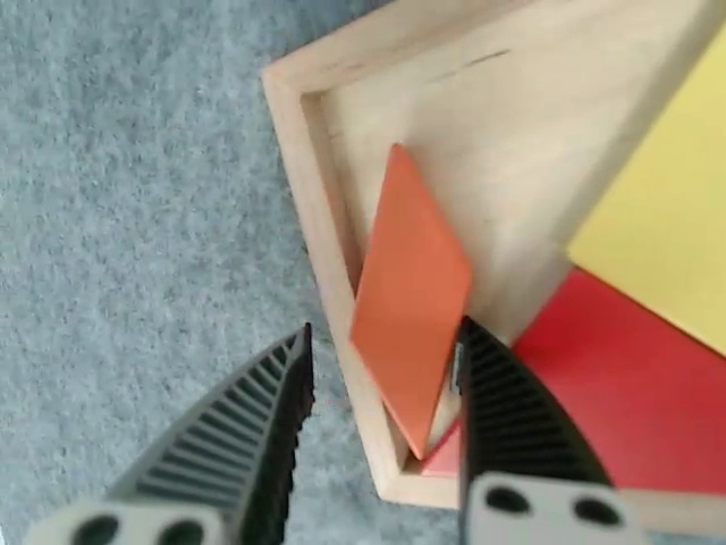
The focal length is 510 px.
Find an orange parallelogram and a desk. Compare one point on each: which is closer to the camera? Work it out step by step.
Orange parallelogram: pixel (411, 295), depth ~ 13.0 cm
Desk: pixel (115, 227), depth ~ 20.1 cm
Depths: 13.0 < 20.1
Closer to the camera: orange parallelogram
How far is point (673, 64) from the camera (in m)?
0.105
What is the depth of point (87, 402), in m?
0.241
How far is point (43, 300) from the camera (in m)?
0.240
